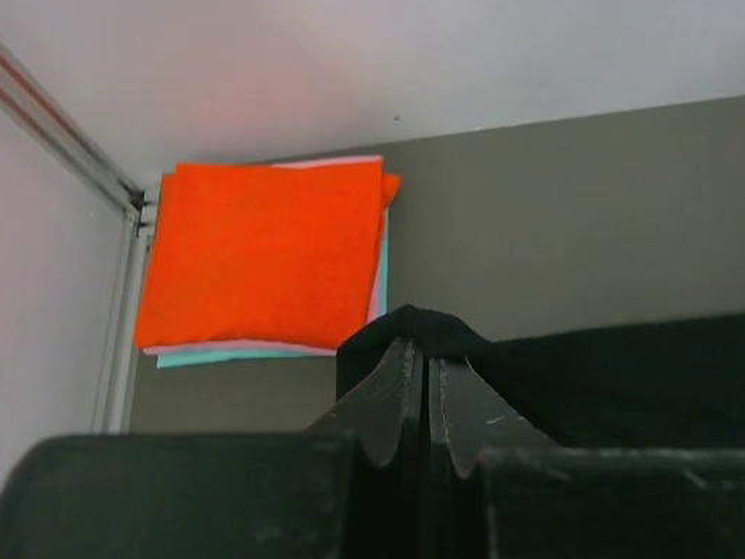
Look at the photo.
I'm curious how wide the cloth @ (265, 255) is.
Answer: I'd say 9.2 in.
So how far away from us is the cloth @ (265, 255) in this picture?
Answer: About 21.5 in from the camera.
